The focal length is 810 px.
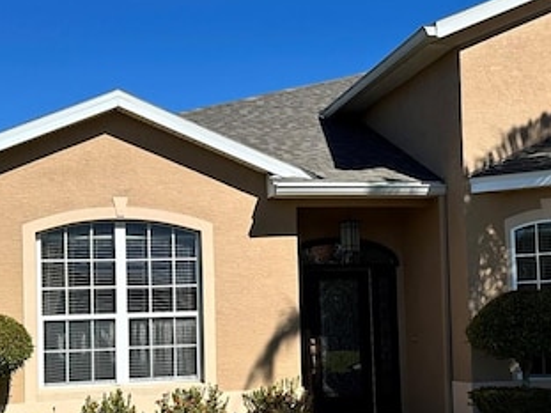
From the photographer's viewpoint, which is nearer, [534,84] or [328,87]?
[534,84]

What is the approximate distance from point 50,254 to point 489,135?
6736 millimetres

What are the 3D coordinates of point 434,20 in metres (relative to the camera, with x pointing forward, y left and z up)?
(11.94, -2.34, 2.72)

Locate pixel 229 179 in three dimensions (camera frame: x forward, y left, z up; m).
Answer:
(12.55, 0.68, 0.39)

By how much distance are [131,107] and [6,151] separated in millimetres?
1845

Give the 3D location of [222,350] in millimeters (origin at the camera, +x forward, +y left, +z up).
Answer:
(12123, 782, -2138)

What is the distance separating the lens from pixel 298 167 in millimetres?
12975

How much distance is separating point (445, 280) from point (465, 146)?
214cm

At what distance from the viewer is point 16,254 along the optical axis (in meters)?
11.8

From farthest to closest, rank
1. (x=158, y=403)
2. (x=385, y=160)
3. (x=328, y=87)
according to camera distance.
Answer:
(x=328, y=87)
(x=385, y=160)
(x=158, y=403)

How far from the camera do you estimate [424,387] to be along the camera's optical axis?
13438 millimetres

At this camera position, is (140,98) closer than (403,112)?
Yes

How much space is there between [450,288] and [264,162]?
3495 mm

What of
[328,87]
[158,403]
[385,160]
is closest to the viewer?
[158,403]

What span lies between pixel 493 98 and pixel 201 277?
5228 mm

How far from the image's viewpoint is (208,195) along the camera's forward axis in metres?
12.4

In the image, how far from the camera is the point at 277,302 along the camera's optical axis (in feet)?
40.5

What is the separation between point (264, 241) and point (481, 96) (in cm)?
398

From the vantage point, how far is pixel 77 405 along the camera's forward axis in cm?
1162

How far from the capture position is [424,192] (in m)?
12.6

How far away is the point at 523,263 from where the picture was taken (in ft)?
39.4

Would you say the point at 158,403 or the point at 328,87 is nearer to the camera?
the point at 158,403

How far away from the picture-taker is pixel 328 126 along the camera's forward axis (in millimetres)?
16009
